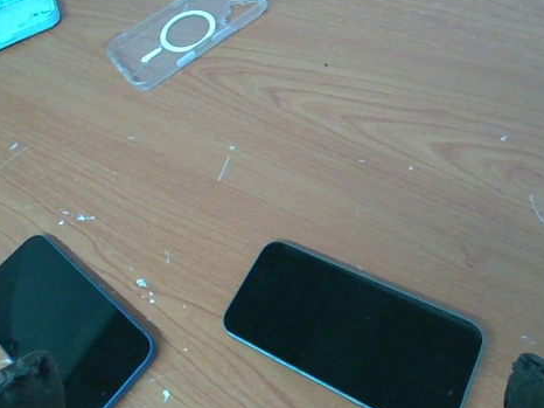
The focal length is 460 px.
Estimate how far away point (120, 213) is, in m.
0.353
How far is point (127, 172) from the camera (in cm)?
37.0
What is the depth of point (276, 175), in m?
0.345
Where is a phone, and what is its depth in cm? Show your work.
Pixel: (399, 355)
Opposite edges: (245, 278), (467, 390)
Apparent size = √((467 − 245)² + (390 − 278)²) = 249 px
Physical size ≈ 14.6 cm
Distance = focal length × physical size ÷ apparent size = 460 × 14.6 ÷ 249 = 27.0 cm
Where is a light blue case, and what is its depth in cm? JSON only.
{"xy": [23, 12], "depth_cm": 49.7}
